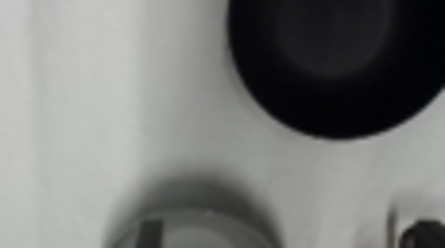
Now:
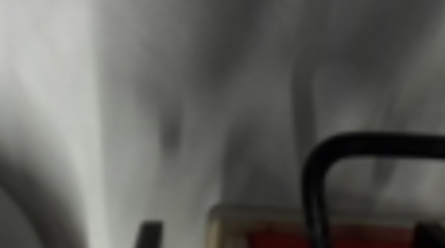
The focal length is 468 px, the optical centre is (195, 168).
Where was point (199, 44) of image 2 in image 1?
[349, 185]
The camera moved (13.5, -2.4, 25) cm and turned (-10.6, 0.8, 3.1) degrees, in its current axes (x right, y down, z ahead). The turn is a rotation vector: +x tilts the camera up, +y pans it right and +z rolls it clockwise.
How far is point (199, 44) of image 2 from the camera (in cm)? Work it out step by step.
In image 1: (349, 185)
Lens distortion: small
With the camera's turn undone = (349, 185) rotated by (10.6, -0.8, -3.1) degrees = (342, 90)
Shift in x = 342 - 199 = 143 px
Pixels from centre = 342 - 195 = 147 px
Depth = (focal length * move right - pixels from centre * move ahead) / shift = (468 * 13.5 - 147 * 25) / 143 = (6318 - 3675) / 143 = 2643 / 143 = 18.5 cm
